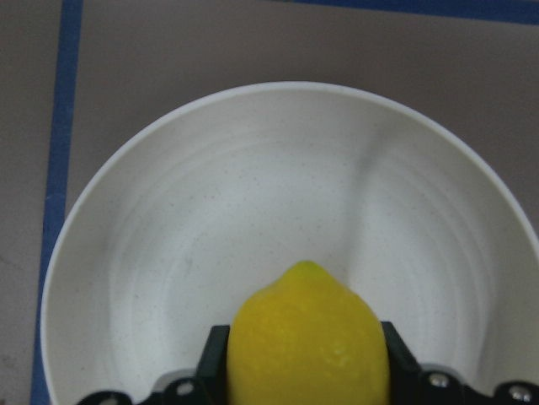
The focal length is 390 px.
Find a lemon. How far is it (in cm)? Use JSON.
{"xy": [307, 342], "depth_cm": 11.8}
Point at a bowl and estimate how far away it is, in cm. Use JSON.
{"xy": [257, 179], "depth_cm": 16.9}
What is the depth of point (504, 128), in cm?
16.5
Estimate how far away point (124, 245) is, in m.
0.17
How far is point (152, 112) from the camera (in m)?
0.18
